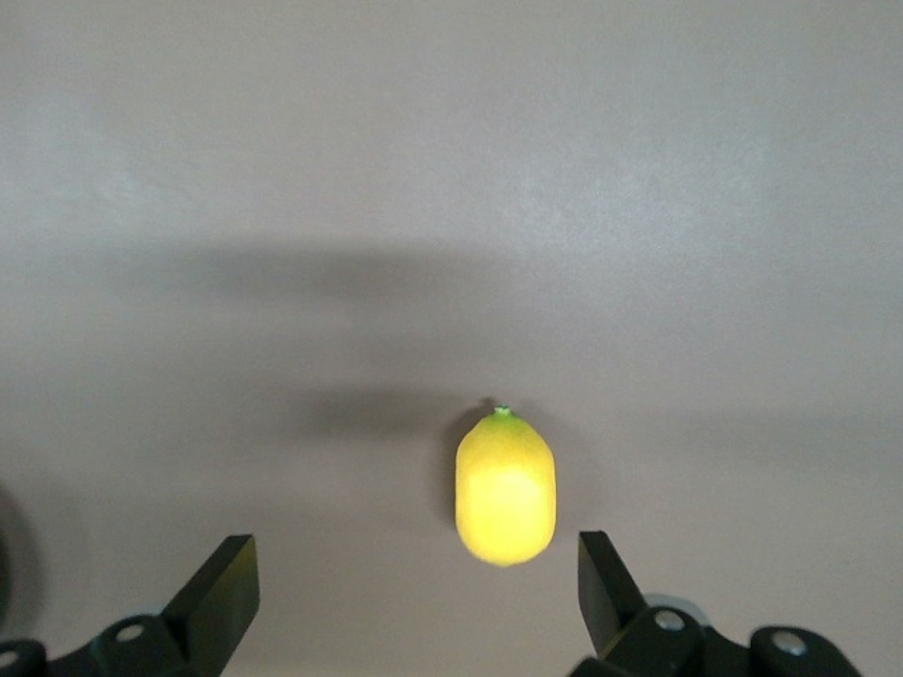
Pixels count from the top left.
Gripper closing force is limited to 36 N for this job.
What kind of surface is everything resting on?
A plain, smooth grey surface

For alignment with the lemon at (507,484), would you move the gripper left or right? Tell me briefly.
Looks like right.

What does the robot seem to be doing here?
It seems to be reaching with its open gripper to pick up a lemon.

If I'm looking through this camera, how far away is the lemon at (507,484)? Tell me briefly.
Approximately 28.0 cm.

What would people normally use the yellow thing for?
Flavouring food and drinks, if real

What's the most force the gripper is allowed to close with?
The gripper may close with at most 36 N of force.

